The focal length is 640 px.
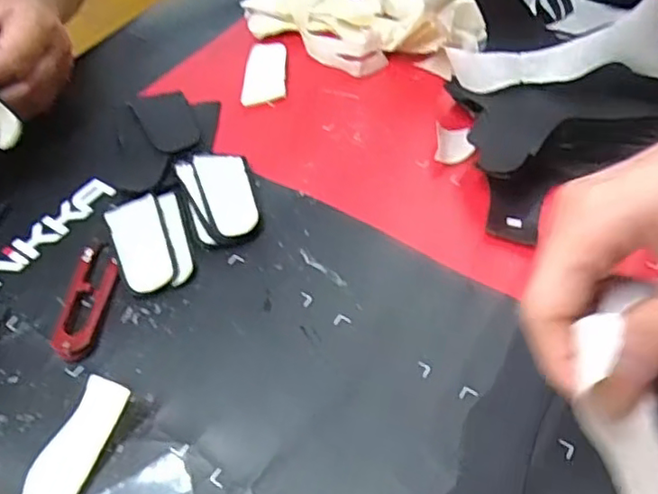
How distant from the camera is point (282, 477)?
0.277m

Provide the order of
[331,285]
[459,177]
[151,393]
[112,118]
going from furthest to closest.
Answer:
[112,118]
[459,177]
[331,285]
[151,393]

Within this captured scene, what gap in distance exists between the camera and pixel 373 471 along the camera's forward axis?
277mm

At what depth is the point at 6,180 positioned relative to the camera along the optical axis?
0.397 metres

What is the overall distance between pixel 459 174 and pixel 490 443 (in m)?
0.168

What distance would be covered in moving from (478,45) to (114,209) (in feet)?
0.925

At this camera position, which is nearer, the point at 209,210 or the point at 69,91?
the point at 209,210

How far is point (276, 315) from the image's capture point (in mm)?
327

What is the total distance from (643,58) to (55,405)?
1.256 ft

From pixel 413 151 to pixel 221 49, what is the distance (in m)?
0.183

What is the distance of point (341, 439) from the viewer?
28.7cm

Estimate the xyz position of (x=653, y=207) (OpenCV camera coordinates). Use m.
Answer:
(0.104, -0.013, 0.204)

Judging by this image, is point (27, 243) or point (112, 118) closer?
point (27, 243)

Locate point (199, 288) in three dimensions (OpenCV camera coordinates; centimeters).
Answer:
(-6.9, 2.2, 33.8)

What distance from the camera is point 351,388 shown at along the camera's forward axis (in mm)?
302

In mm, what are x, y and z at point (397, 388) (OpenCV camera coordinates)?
(33, 67, 302)

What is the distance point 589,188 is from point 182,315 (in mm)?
207

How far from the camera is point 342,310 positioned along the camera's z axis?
32.7cm

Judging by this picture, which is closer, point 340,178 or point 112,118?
point 340,178

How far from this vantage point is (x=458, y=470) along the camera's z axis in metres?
0.273

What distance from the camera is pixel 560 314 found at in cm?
21.6

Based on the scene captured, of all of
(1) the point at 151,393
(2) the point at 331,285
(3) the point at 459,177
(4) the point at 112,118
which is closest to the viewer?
(1) the point at 151,393

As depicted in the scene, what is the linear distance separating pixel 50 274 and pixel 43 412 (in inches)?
3.40
